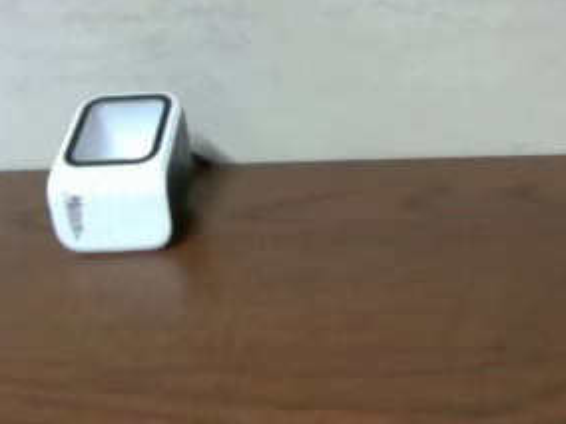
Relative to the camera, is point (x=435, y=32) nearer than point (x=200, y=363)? Nope.
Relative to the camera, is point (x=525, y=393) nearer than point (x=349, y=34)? Yep.
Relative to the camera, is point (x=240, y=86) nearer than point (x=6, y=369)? Nope.
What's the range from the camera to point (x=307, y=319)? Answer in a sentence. The camera sees point (x=307, y=319) at a depth of 0.403 metres.
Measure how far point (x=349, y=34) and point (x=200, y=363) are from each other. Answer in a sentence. In the real scene, point (x=349, y=34) and point (x=200, y=363) are separated by 0.319 metres, point to point.
